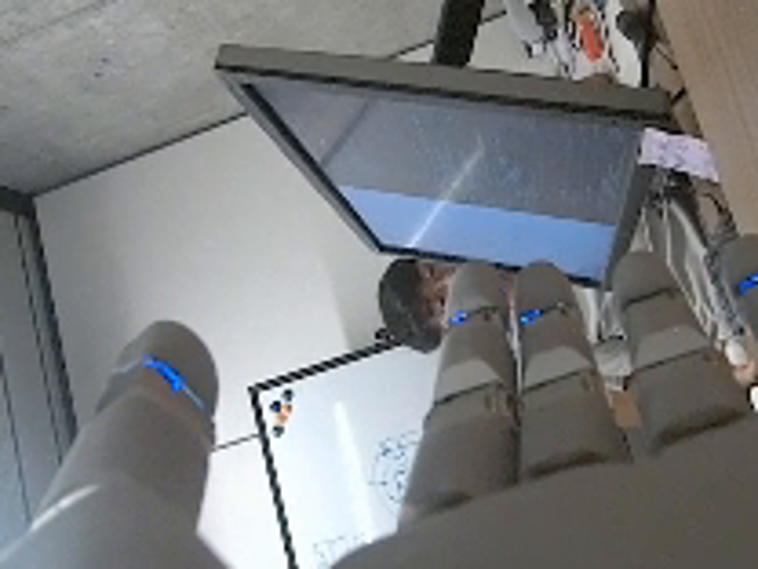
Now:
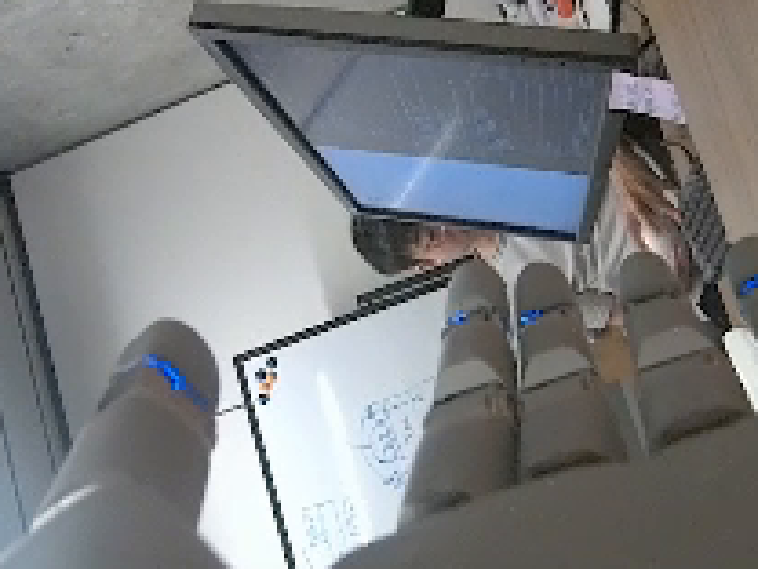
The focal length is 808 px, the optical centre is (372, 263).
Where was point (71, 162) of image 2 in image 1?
[94, 186]
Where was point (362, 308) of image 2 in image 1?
[380, 343]
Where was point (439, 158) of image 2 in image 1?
[459, 202]
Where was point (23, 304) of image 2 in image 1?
[42, 326]
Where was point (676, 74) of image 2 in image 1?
[711, 138]
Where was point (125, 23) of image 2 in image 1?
[153, 52]
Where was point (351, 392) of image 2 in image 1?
[367, 426]
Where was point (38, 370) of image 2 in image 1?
[54, 392]
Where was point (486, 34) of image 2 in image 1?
[512, 86]
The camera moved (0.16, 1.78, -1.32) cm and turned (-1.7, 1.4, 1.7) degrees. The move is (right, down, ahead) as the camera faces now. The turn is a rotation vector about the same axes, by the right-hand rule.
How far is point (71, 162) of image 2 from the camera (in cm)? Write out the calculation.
Match in image 1: (94, 186)
Lens distortion: small, but non-square pixels can throw off triangulation
Depth by eye ≈ 262.7 cm
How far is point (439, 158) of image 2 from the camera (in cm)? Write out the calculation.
Match in image 1: (459, 202)
Lens distortion: small, but non-square pixels can throw off triangulation
Depth by eye ≈ 93.3 cm
